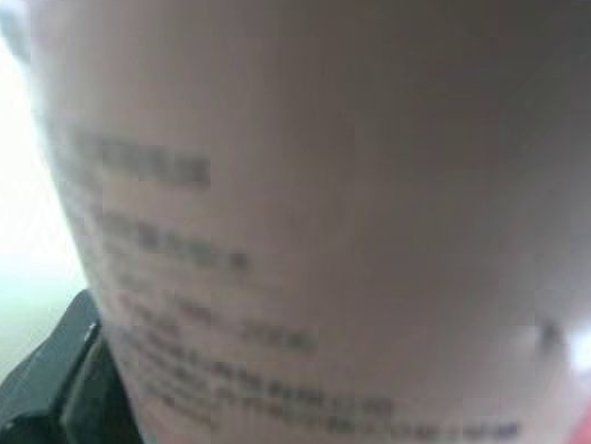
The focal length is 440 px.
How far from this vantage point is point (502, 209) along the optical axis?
42 mm

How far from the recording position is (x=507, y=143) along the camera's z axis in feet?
0.132

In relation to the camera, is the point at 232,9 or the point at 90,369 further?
the point at 90,369

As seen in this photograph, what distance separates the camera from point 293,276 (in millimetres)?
45

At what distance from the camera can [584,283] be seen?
4.5 cm

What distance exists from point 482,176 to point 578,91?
0.011 metres

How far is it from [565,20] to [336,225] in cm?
2.6

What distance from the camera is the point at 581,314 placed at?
0.151 ft

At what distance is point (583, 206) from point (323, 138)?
25 mm

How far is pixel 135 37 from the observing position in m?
0.041

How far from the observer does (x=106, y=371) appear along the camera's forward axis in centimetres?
6.1

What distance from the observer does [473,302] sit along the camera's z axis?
0.146 ft

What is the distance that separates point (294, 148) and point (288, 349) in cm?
2.2

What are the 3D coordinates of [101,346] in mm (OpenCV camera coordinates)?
(-28, 18, 63)

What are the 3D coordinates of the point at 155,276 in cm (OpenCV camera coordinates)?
(-1.6, 0.6, 5.0)

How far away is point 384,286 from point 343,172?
1.2 cm

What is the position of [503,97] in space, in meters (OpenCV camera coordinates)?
(0.018, -0.011, 0.039)

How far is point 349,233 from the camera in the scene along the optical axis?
0.043 m

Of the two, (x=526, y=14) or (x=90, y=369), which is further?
(x=90, y=369)
